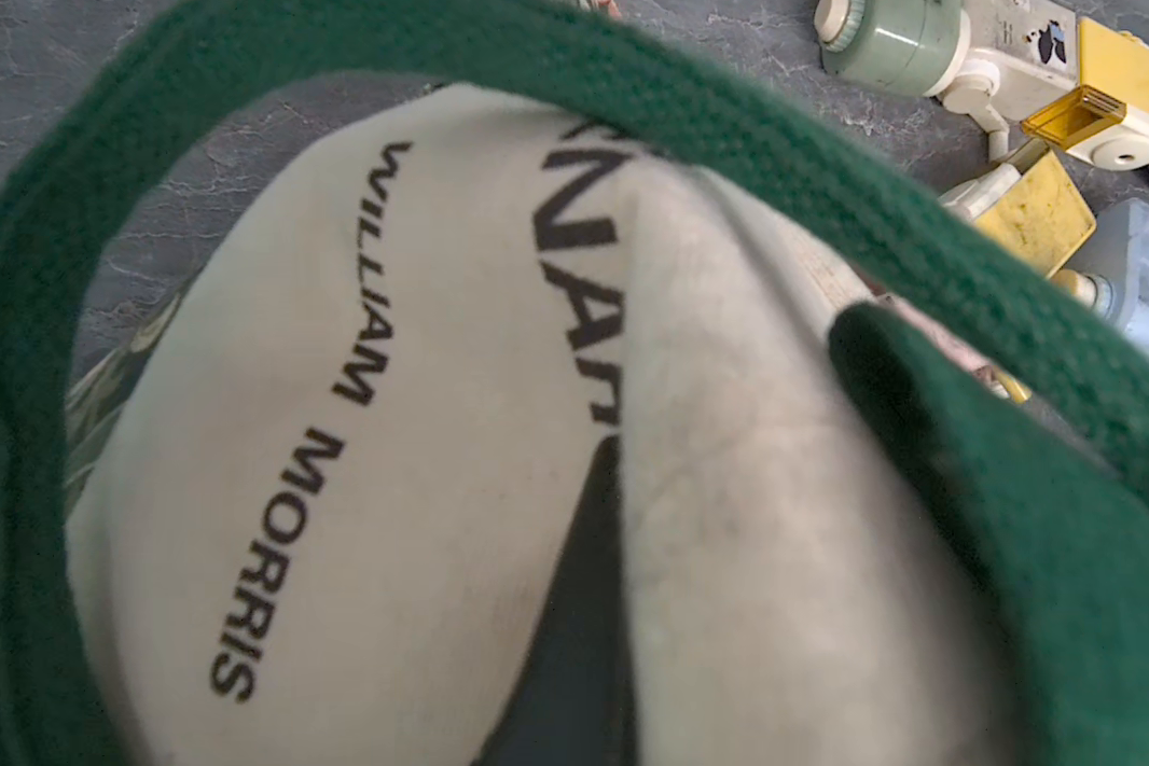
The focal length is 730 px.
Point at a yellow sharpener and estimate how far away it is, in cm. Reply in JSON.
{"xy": [1106, 122], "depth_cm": 43.5}
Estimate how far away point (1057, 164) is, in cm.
41.7
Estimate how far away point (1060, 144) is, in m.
0.453
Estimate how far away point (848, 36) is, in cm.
39.8
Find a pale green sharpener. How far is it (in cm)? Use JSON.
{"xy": [890, 51], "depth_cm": 39.4}
